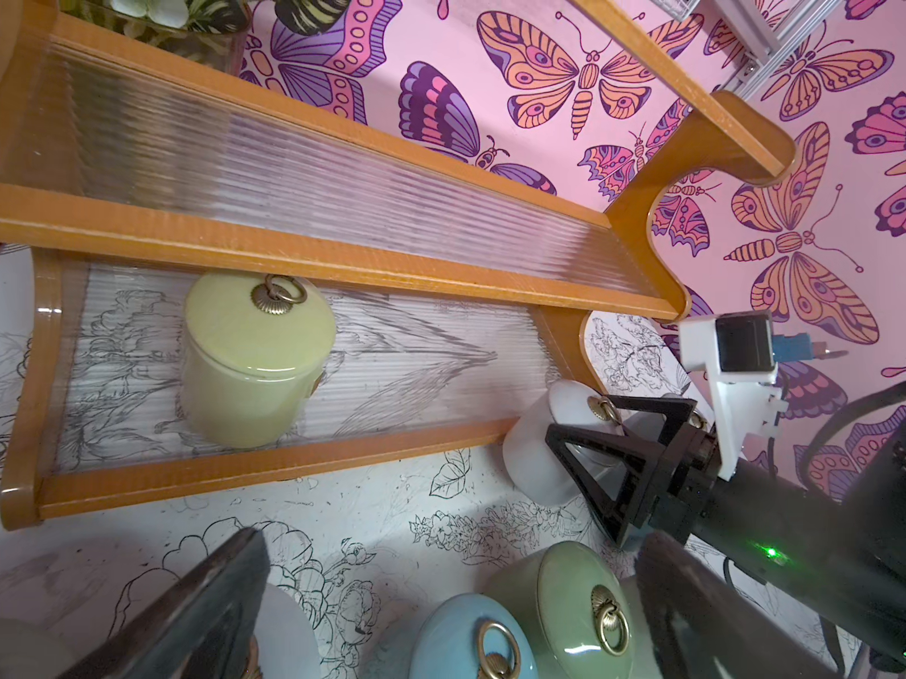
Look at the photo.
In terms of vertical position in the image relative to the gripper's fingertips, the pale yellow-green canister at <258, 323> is further up.
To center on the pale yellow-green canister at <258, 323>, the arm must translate left.
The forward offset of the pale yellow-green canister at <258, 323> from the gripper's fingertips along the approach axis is 12.2 cm.
